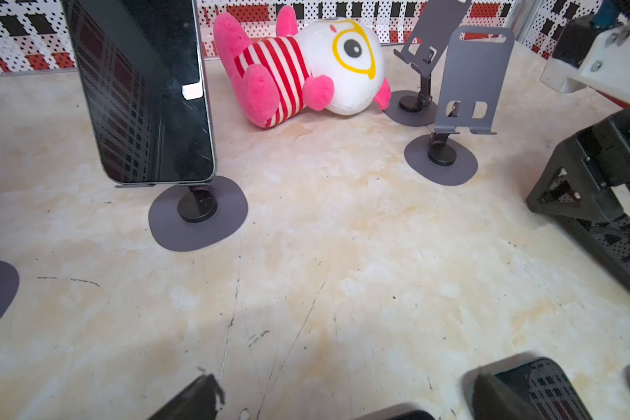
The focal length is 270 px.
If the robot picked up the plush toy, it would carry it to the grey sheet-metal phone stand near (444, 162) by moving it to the right in the frame.
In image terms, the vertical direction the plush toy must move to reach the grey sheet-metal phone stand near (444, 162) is down.
